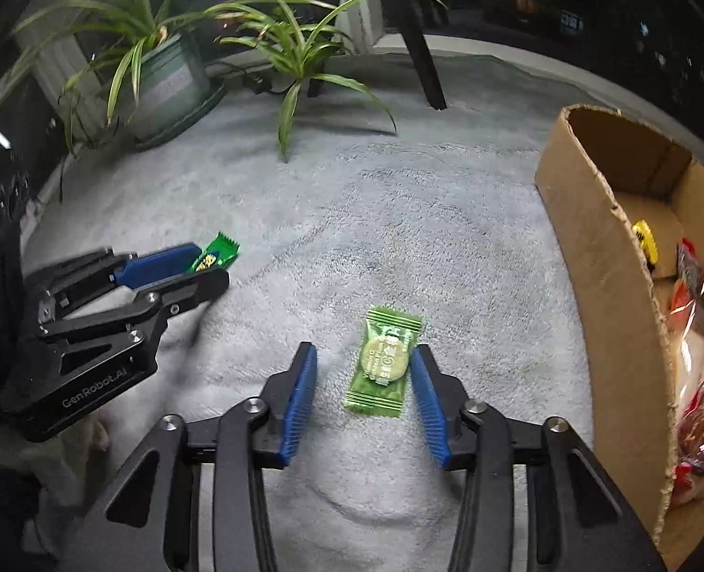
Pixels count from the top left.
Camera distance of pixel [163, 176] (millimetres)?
Approx. 230 millimetres
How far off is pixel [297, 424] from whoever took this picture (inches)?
Approx. 3.2 inches
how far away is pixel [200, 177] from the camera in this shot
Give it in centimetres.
Approx. 21.2 centimetres
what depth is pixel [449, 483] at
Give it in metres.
Approx. 0.098 metres
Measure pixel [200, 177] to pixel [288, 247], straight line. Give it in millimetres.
Approx. 129 millimetres
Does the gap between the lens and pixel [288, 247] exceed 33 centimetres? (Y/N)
N
